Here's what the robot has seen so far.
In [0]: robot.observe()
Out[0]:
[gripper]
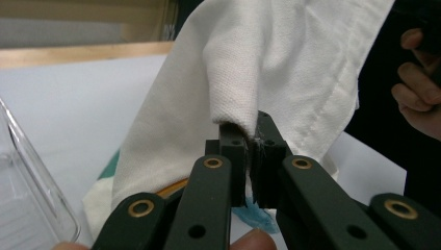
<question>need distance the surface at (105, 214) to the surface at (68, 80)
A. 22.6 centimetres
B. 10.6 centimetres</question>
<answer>A. 22.6 centimetres</answer>
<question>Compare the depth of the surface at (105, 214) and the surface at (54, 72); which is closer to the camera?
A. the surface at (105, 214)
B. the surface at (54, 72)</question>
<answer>A. the surface at (105, 214)</answer>
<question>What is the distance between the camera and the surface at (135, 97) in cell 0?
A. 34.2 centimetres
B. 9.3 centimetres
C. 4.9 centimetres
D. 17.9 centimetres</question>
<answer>A. 34.2 centimetres</answer>
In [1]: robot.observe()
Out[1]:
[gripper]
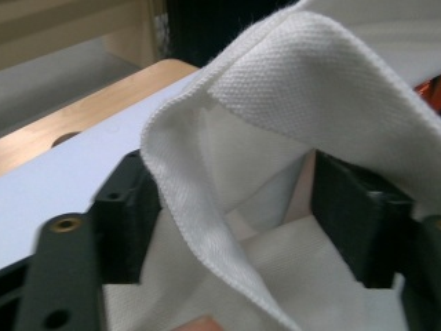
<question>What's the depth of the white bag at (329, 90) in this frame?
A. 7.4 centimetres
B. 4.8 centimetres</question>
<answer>A. 7.4 centimetres</answer>
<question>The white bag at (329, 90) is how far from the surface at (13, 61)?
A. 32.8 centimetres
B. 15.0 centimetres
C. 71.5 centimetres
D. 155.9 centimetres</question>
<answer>D. 155.9 centimetres</answer>
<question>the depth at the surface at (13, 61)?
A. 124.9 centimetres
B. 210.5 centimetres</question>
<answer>A. 124.9 centimetres</answer>
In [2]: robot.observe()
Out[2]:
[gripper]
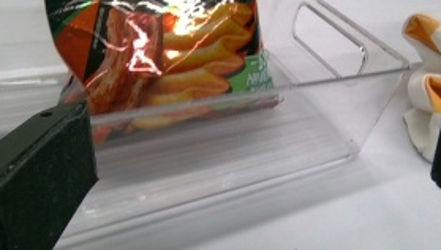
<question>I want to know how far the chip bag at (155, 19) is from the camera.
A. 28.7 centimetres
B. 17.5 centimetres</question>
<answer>B. 17.5 centimetres</answer>
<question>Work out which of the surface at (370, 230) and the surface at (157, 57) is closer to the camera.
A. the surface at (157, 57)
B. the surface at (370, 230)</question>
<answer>A. the surface at (157, 57)</answer>
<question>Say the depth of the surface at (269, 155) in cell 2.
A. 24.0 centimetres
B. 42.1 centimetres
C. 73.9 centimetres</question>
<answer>A. 24.0 centimetres</answer>
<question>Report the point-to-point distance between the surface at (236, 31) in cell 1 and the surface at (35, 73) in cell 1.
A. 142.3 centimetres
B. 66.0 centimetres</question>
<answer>A. 142.3 centimetres</answer>
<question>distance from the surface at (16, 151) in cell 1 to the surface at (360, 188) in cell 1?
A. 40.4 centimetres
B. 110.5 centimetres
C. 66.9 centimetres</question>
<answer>A. 40.4 centimetres</answer>
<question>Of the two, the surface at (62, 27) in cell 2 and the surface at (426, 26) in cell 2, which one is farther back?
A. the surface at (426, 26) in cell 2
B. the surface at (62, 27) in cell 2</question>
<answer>A. the surface at (426, 26) in cell 2</answer>
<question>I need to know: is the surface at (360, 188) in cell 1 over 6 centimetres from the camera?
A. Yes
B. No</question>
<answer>A. Yes</answer>
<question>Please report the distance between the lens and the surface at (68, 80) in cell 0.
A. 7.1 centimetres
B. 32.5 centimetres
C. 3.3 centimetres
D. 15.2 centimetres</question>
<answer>B. 32.5 centimetres</answer>
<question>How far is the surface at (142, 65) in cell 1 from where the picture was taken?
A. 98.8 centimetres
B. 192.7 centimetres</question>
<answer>B. 192.7 centimetres</answer>
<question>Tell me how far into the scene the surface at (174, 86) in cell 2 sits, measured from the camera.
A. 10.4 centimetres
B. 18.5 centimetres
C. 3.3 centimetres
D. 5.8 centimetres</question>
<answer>B. 18.5 centimetres</answer>
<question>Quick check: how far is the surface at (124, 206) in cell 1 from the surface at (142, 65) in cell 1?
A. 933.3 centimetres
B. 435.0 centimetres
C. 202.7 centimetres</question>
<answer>C. 202.7 centimetres</answer>
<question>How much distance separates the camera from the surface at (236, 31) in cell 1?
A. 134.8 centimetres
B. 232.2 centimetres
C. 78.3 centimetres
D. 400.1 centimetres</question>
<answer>A. 134.8 centimetres</answer>
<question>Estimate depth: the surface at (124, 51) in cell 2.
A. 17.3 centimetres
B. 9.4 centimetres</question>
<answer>A. 17.3 centimetres</answer>
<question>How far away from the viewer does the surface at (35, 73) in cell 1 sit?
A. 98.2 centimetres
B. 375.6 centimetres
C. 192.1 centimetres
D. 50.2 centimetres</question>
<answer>C. 192.1 centimetres</answer>
